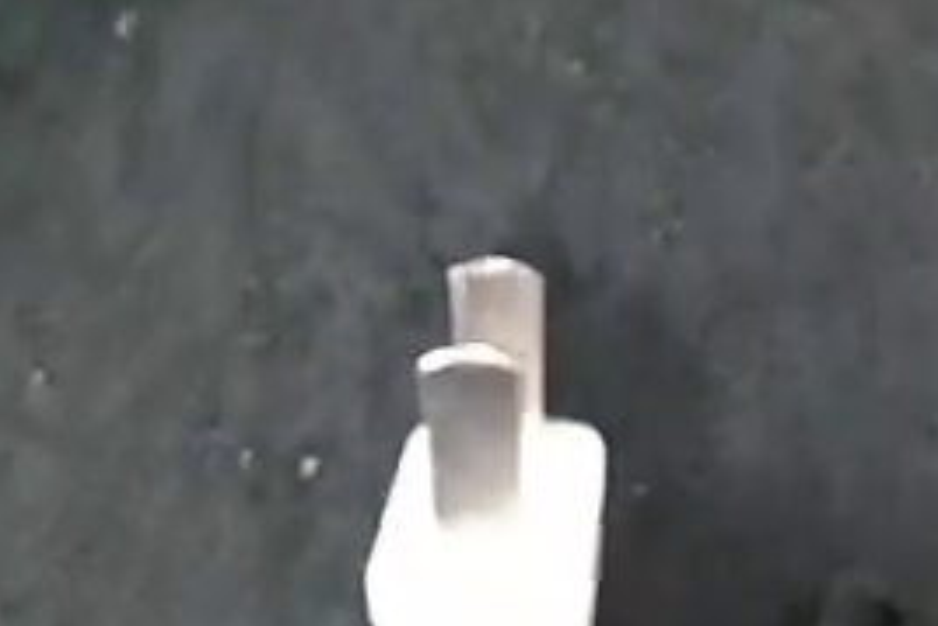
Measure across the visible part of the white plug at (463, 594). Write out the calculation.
Real size ~ 1.6 cm
Endpoints: (365, 584), (591, 607)
Size in pixels = sqrt((591 - 365)**2 + (607 - 584)**2) = 227 px
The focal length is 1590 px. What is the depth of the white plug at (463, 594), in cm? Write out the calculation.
Distance from the camera = focal length * real size / size in pixels = 1590 * 1.6 / 227 = 11.2 cm
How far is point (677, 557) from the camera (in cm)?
12.2
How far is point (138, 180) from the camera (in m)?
0.110
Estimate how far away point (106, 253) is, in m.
0.113
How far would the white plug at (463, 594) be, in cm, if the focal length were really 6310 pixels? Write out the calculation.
Distance from the camera = focal length * real size / size in pixels = 6310 * 1.6 / 227 = 44.5 cm
